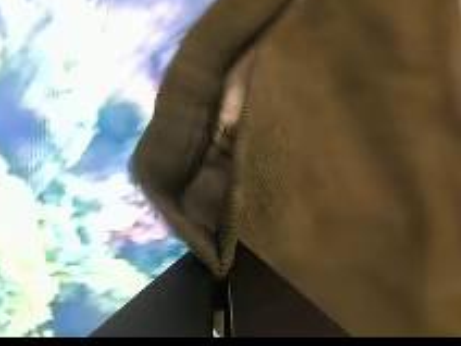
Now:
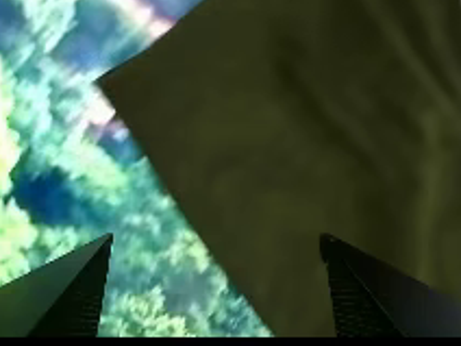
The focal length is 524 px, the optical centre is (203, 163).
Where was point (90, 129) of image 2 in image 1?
moved
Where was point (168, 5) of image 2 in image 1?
moved
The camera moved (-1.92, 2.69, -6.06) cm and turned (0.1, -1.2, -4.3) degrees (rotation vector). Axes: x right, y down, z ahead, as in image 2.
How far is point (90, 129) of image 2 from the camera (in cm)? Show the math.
In image 1: it moved, so can't triangulate
Depth by eye ≈ 24.3 cm
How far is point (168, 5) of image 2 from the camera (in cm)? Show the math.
In image 1: it moved, so can't triangulate
Depth by eye ≈ 25.2 cm
